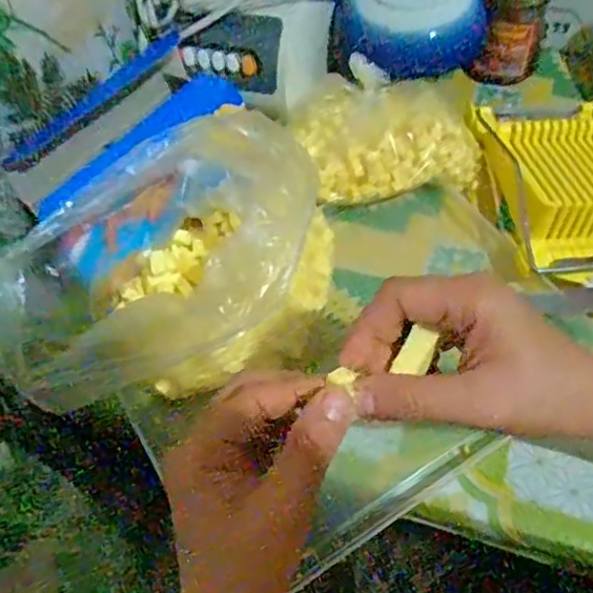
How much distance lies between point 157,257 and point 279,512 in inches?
7.55

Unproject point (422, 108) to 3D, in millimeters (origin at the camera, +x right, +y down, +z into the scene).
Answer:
(105, -154, 486)

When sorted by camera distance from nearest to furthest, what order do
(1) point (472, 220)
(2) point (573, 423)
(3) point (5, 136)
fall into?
(2) point (573, 423) < (3) point (5, 136) < (1) point (472, 220)

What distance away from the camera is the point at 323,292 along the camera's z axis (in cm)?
41.8

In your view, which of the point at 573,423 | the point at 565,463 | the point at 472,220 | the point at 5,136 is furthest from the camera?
the point at 472,220

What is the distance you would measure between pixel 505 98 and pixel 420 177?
0.17 m

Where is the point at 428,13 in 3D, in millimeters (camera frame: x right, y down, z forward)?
(115, -243, 512)

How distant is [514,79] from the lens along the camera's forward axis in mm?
548

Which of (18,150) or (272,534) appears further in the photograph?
(18,150)

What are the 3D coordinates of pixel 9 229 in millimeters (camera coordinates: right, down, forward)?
(-179, -41, 389)

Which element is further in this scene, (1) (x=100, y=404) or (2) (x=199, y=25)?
(2) (x=199, y=25)

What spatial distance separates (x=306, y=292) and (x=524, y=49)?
1.042 feet

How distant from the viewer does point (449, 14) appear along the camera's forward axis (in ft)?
1.68

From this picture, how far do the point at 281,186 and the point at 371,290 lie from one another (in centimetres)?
13.0

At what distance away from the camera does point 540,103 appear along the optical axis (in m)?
0.56

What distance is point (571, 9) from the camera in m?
0.56

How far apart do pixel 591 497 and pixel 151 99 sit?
449 mm

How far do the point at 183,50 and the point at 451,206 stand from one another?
0.850 feet

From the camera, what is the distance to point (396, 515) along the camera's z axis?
372 millimetres

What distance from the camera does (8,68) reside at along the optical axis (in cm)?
41.3

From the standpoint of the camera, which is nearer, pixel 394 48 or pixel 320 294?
pixel 320 294

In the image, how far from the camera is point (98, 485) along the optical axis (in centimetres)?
40.0

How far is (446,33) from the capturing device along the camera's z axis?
518 millimetres
